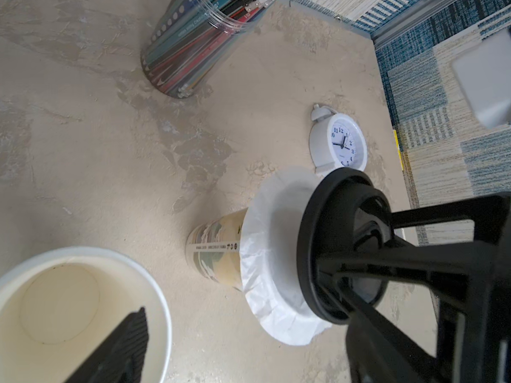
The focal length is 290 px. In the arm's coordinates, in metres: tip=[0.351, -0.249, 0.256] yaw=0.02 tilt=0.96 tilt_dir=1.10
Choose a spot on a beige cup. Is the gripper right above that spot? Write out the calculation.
Beige cup: at (214, 239)
Spot straight below the gripper: (174, 310)
Error right in the image ≈ 0.067 m
Error up in the image ≈ 0.046 m
Image right, in the arm's axes = (cos(yaw), sin(yaw)) = (cos(0.02), sin(0.02)) = (1.000, 0.020)
Image up, in the arm's axes = (-sin(yaw), cos(yaw)) = (-0.020, 1.000)
Move = error right * image right + error up * image up = 0.067 * (1.000, 0.020) + 0.046 * (-0.020, 1.000) = (0.066, 0.047) m
Target = tip + move = (0.351, -0.249) + (0.066, 0.047) = (0.417, -0.202) m
Length of the move = sqrt(0.066^2 + 0.047^2) = 0.081 m
Lined up (within 0.02 m)? 0.081 >= 0.02, so no
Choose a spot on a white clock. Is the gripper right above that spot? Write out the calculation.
White clock: at (336, 137)
Spot straight below the gripper: (174, 310)
Error right in the image ≈ 0.318 m
Error up in the image ≈ 0.225 m
Image right, in the arm's axes = (cos(yaw), sin(yaw)) = (cos(0.02), sin(0.02)) = (1.000, 0.020)
Image up, in the arm's axes = (-sin(yaw), cos(yaw)) = (-0.020, 1.000)
Move = error right * image right + error up * image up = 0.318 * (1.000, 0.020) + 0.225 * (-0.020, 1.000) = (0.314, 0.231) m
Target = tip + move = (0.351, -0.249) + (0.314, 0.231) = (0.665, -0.018) m
Length of the move = sqrt(0.314^2 + 0.231^2) = 0.390 m
Lined up (within 0.02 m)? 0.390 >= 0.02, so no
